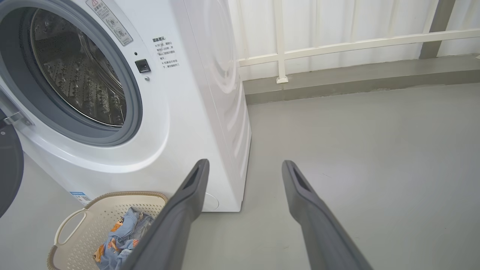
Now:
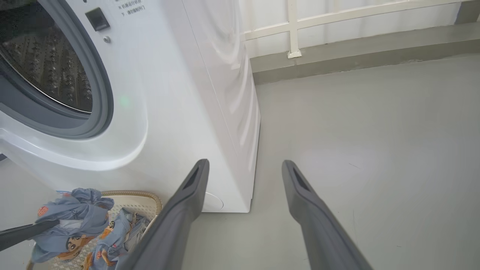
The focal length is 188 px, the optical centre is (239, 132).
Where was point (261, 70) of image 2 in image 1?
[253, 92]
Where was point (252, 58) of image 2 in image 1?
[245, 81]
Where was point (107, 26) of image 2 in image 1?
[149, 70]
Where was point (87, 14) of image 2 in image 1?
[135, 62]
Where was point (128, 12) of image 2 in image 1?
[167, 66]
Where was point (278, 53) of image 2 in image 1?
[268, 78]
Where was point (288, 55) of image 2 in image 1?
[277, 81]
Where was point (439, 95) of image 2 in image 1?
[399, 119]
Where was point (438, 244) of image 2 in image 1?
[387, 236]
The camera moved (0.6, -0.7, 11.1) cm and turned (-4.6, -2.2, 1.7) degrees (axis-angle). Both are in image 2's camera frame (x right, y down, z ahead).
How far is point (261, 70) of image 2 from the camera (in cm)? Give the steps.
Match in image 1: (253, 92)
Lens distortion: small
Corrected for the turn = (253, 92) rotated by (4.6, 2.2, -1.7) degrees = (259, 75)
Disparity in y = 75 - 70 = 5 px, too small to triangulate
Estimated depth ≈ 94.6 cm
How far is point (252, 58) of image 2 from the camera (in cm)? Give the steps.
Match in image 1: (245, 81)
Lens distortion: small
Corrected for the turn = (245, 81) rotated by (4.6, 2.2, -1.7) degrees = (251, 64)
Disparity in y = 64 - 58 = 6 px, too small to triangulate
Estimated depth ≈ 109.6 cm
